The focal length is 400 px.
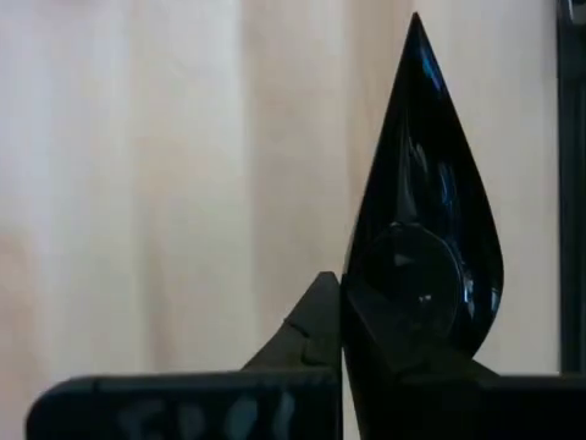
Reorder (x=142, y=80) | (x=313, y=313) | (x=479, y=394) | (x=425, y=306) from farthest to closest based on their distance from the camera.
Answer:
(x=142, y=80), (x=425, y=306), (x=313, y=313), (x=479, y=394)

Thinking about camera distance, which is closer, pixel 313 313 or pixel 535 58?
pixel 313 313

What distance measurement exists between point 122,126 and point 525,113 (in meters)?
0.172

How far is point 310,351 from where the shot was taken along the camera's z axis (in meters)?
0.064

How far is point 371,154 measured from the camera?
0.551 feet

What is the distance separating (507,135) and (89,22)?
7.07 inches

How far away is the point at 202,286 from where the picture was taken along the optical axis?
6.59 inches

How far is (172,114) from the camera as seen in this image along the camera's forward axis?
162 mm

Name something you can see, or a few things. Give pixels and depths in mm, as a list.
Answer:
- dark teardrop mini plate [421, 245]: 115 mm

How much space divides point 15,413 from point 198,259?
9.9cm

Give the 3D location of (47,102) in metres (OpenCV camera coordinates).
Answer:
(-0.097, -0.046, 0.158)

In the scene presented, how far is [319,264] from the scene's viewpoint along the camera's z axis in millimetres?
170

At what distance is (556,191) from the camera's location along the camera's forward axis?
0.174m

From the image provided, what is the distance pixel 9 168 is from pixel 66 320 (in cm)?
6.5

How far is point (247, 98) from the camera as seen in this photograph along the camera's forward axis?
163 mm

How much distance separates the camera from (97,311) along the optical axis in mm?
165

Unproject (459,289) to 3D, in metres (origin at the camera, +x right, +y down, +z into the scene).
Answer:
(0.050, 0.021, 0.117)

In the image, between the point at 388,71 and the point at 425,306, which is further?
the point at 388,71
